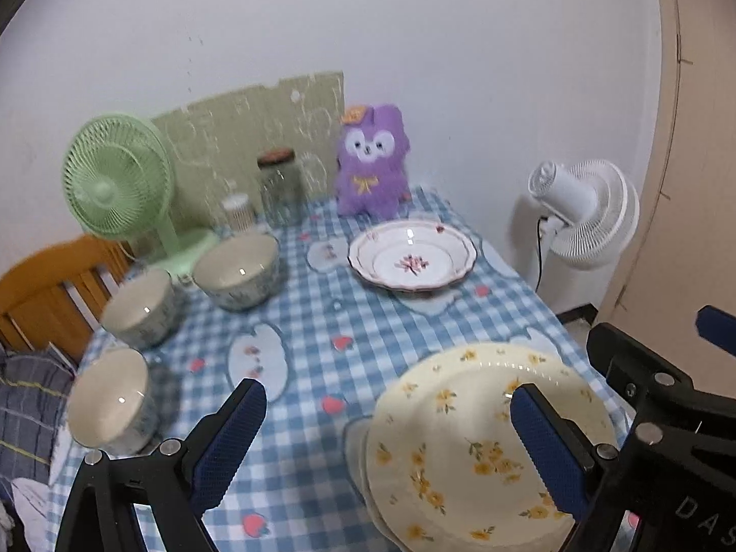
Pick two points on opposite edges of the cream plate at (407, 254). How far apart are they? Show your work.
Actual span ≈ 17.4 cm
Edges: (348, 255), (476, 255)
Apparent span = 476 - 348 = 128 px
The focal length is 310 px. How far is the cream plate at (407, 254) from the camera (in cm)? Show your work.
Depth = focal length · actual span / apparent span = 310 · 17.4 / 128 = 42.1 cm
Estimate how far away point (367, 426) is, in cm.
26.7
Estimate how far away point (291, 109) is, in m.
0.507
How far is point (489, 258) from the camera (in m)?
0.452
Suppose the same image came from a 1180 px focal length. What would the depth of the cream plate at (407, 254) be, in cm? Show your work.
Depth = focal length · actual span / apparent span = 1180 · 17.4 / 128 = 160.4 cm
